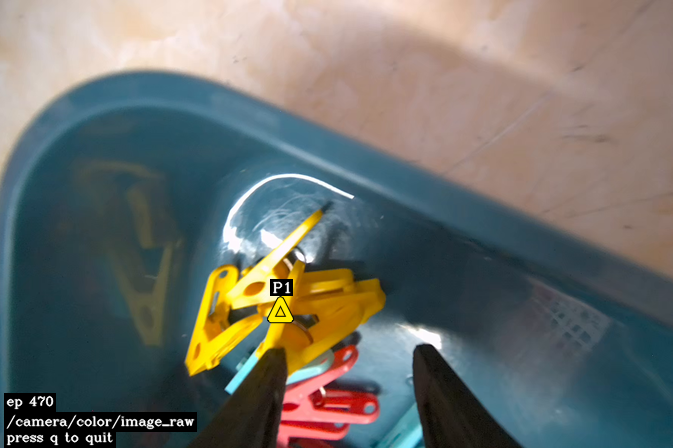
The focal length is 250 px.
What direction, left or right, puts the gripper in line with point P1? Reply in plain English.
I'm going with left.
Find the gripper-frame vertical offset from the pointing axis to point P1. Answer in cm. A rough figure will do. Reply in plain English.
Jog 2 cm up.
